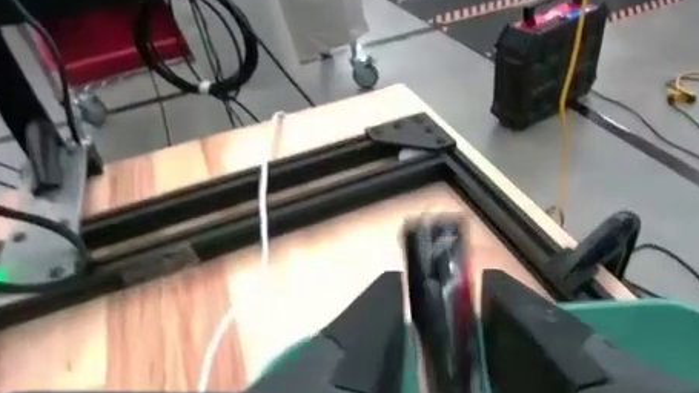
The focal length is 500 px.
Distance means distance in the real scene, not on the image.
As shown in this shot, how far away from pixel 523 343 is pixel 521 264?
0.270 m

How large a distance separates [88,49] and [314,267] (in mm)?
2234

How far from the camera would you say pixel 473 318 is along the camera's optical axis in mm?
97

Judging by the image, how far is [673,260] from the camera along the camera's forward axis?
1.389 meters

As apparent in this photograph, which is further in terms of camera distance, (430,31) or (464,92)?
(430,31)

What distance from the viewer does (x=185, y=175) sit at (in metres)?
0.466

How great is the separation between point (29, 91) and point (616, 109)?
2.180 meters

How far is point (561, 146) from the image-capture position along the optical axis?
1908 mm

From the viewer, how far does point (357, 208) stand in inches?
15.70

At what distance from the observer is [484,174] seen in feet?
1.277

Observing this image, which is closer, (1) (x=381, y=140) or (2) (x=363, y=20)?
(1) (x=381, y=140)

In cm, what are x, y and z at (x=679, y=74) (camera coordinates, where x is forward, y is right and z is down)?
(224.5, 157.5, -58.4)

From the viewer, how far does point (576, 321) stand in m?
0.075

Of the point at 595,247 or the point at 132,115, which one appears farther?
the point at 132,115

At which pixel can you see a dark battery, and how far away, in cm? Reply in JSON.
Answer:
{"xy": [440, 261], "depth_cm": 9.7}

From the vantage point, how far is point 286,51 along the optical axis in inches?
81.84

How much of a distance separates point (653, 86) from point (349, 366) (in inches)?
102.36

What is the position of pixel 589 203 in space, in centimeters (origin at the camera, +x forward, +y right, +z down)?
(163.6, 82.1, 2.4)
